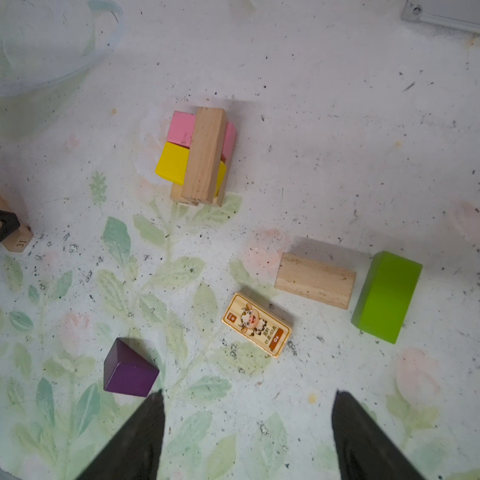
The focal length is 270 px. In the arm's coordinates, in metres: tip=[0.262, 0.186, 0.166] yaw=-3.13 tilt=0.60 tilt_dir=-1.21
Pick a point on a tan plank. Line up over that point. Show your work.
Tan plank: pixel (314, 281)
Where the gripper would land: (282, 331)
Gap right in the picture ≈ 0.027 m
Gap up in the picture ≈ 0.041 m
Picture right, in the arm's axes = (cos(yaw), sin(yaw)) = (cos(-3.13), sin(-3.13)) = (-1.000, -0.012)
Picture up, in the arm's axes = (-sin(yaw), cos(yaw)) = (0.012, -1.000)
Move = gap right * picture right + gap up * picture up = 0.027 * (-1.000, -0.012) + 0.041 * (0.012, -1.000) = (-0.027, -0.041) m
Goal = tip + move = (0.262, 0.186) + (-0.027, -0.041) = (0.235, 0.145) m
Length of the move = sqrt((-0.027)^2 + (-0.041)^2) = 0.049 m
Lined up before the move (within 0.02 m)? 0.049 >= 0.02, so no
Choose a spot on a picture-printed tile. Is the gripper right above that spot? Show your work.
Picture-printed tile: pixel (256, 324)
Where the gripper would land: (282, 331)
Gap right in the picture ≈ -0.023 m
Gap up in the picture ≈ 0.005 m
Picture right, in the arm's axes = (cos(yaw), sin(yaw)) = (cos(-3.13), sin(-3.13)) = (-1.000, -0.012)
Picture up, in the arm's axes = (-sin(yaw), cos(yaw)) = (0.012, -1.000)
Move = gap right * picture right + gap up * picture up = -0.023 * (-1.000, -0.012) + 0.005 * (0.012, -1.000) = (0.023, -0.005) m
Goal = tip + move = (0.262, 0.186) + (0.023, -0.005) = (0.285, 0.181) m
Length of the move = sqrt(0.023^2 + (-0.005)^2) = 0.024 m
Lined up (within 0.02 m)? 0.024 >= 0.02, so no
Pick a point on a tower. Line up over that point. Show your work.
Tower: pixel (200, 155)
Where the gripper would land: (282, 331)
Gap right in the picture ≈ -0.065 m
Gap up in the picture ≈ 0.141 m
Picture right, in the arm's axes = (cos(yaw), sin(yaw)) = (cos(-3.13), sin(-3.13)) = (-1.000, -0.012)
Picture up, in the arm's axes = (-sin(yaw), cos(yaw)) = (0.012, -1.000)
Move = gap right * picture right + gap up * picture up = -0.065 * (-1.000, -0.012) + 0.141 * (0.012, -1.000) = (0.067, -0.140) m
Goal = tip + move = (0.262, 0.186) + (0.067, -0.140) = (0.329, 0.046) m
Length of the move = sqrt(0.067^2 + (-0.140)^2) = 0.155 m
Lined up before the move (within 0.02 m)? 0.155 >= 0.02, so no
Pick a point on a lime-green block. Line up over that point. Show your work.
Lime-green block: pixel (387, 295)
Where the gripper would land: (282, 331)
Gap right in the picture ≈ 0.081 m
Gap up in the picture ≈ 0.031 m
Picture right, in the arm's axes = (cos(yaw), sin(yaw)) = (cos(-3.13), sin(-3.13)) = (-1.000, -0.012)
Picture up, in the arm's axes = (-sin(yaw), cos(yaw)) = (0.012, -1.000)
Move = gap right * picture right + gap up * picture up = 0.081 * (-1.000, -0.012) + 0.031 * (0.012, -1.000) = (-0.081, -0.032) m
Goal = tip + move = (0.262, 0.186) + (-0.081, -0.032) = (0.181, 0.154) m
Length of the move = sqrt((-0.081)^2 + (-0.032)^2) = 0.087 m
Lined up before the move (within 0.02 m)? 0.087 >= 0.02, so no
